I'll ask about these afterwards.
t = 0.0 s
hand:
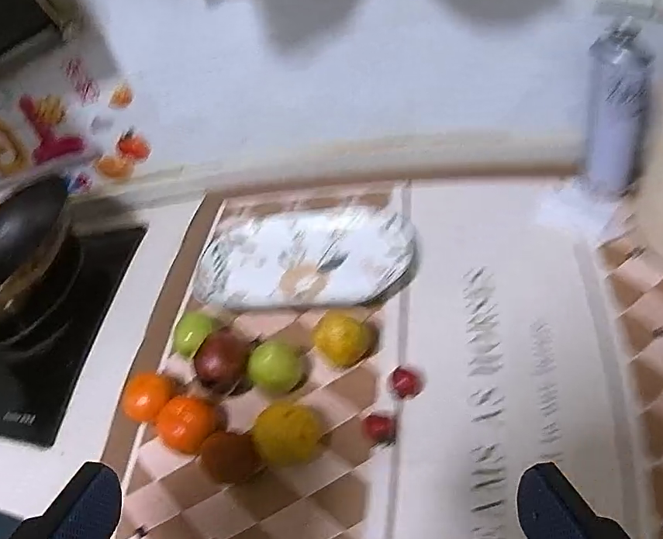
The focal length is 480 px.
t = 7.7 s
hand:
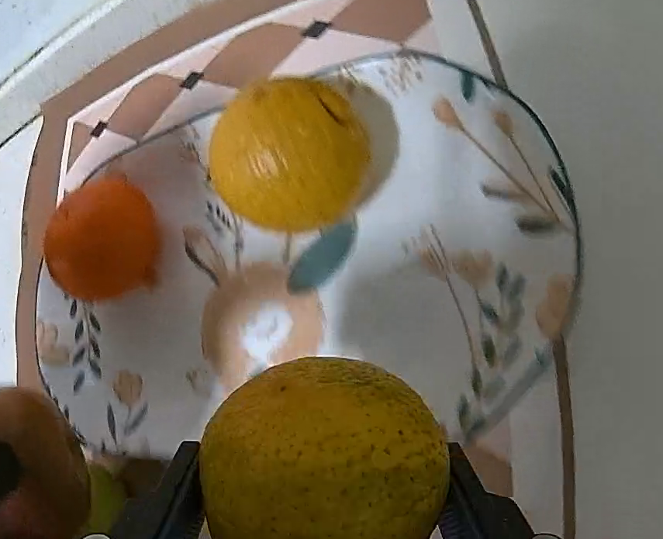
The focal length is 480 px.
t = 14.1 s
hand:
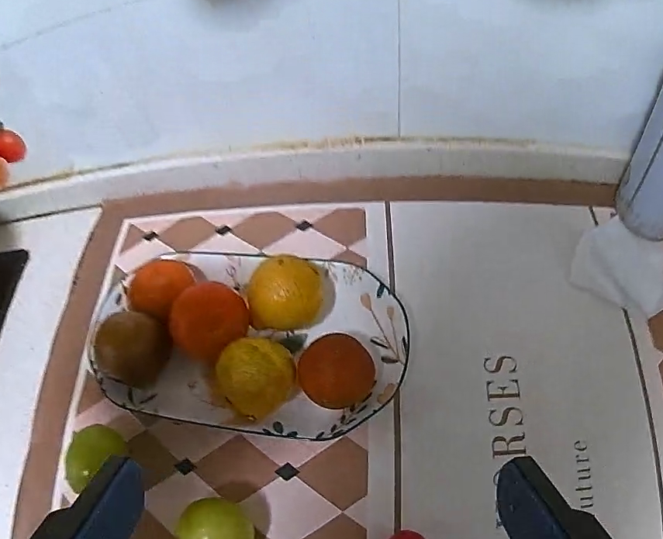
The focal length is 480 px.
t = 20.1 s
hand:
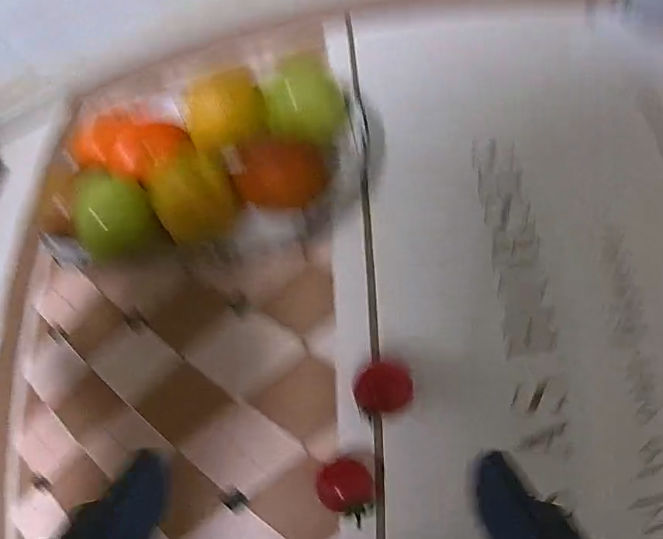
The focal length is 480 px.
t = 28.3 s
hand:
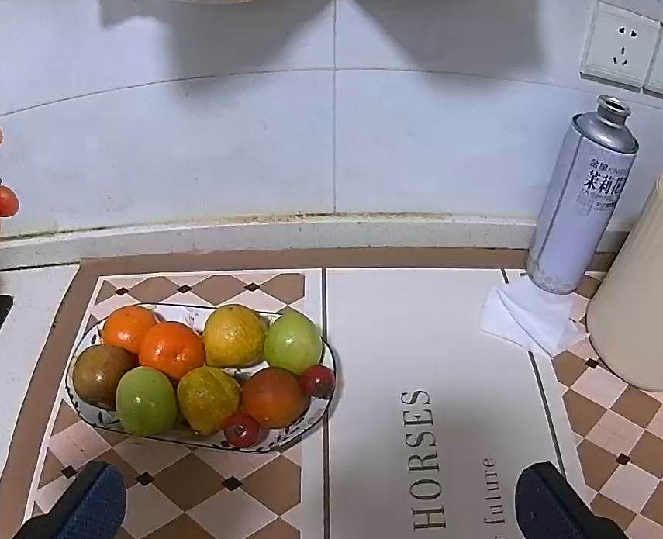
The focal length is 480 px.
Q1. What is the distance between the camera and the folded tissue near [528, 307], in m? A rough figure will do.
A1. about 0.53 m

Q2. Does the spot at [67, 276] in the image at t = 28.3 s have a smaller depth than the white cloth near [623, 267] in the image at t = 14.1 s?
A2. no

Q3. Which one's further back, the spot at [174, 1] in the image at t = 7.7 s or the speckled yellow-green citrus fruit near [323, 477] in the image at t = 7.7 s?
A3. the spot at [174, 1] in the image at t = 7.7 s

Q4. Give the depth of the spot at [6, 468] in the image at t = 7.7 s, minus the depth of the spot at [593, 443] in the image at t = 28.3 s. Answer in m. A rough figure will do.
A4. -0.30 m

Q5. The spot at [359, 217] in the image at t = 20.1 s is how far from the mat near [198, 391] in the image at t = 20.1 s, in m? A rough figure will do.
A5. about 0.15 m

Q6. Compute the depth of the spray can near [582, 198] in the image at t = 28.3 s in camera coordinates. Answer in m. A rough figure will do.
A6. about 0.47 m

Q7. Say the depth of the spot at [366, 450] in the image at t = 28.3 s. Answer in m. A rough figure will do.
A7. about 0.41 m

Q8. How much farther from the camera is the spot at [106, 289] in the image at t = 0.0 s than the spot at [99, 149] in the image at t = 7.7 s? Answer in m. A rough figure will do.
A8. 0.38 m

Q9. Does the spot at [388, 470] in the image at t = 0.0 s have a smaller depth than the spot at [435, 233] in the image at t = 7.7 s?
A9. no

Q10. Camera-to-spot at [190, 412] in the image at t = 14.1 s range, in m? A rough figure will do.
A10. about 0.36 m

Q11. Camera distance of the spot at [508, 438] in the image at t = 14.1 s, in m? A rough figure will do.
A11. about 0.34 m

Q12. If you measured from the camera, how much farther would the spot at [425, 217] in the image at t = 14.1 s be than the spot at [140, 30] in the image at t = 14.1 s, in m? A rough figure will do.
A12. about 0.11 m

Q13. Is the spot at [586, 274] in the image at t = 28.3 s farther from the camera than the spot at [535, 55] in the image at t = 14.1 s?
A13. yes

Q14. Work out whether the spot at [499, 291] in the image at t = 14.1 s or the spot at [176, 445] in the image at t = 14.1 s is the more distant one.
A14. the spot at [499, 291] in the image at t = 14.1 s

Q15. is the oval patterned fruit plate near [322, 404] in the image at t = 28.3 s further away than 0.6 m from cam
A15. no

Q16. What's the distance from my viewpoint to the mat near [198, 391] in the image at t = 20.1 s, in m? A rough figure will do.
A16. about 0.29 m

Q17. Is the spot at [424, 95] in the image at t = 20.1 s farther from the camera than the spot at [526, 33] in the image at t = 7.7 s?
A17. yes

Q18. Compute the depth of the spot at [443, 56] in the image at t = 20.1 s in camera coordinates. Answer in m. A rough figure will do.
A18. about 0.36 m

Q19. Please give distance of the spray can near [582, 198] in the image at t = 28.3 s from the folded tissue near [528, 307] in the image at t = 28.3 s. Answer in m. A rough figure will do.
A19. about 0.14 m

